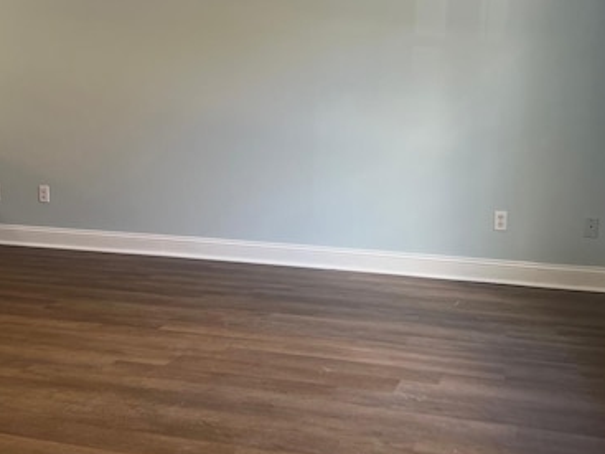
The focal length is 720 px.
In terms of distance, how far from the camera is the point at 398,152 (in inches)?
172

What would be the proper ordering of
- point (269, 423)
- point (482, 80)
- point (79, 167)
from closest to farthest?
point (269, 423)
point (482, 80)
point (79, 167)

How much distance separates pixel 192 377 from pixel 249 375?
22 centimetres

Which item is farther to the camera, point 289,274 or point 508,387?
point 289,274

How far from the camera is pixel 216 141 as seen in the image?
4709mm

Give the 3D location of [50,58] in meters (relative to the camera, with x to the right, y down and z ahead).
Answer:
(-1.74, -1.16, 4.95)

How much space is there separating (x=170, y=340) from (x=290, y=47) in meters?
2.12

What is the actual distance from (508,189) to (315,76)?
1.36 metres

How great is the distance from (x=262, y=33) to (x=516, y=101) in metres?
1.62

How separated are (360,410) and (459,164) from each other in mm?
2186

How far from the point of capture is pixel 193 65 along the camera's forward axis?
15.3 ft

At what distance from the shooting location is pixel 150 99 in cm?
478

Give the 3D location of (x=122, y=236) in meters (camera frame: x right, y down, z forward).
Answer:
(-1.25, 0.07, 5.01)

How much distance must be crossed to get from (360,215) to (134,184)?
159cm

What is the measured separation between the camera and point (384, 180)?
4.42m

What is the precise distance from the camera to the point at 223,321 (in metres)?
3.48

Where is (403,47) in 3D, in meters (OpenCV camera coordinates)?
(0.61, -1.08, 4.26)

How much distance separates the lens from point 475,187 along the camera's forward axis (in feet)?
14.0

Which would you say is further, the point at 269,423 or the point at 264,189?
the point at 264,189

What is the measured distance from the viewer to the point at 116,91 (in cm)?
485

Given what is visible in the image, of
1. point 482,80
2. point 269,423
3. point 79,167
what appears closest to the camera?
point 269,423

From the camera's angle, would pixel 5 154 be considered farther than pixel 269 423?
Yes

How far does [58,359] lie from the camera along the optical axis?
2966mm
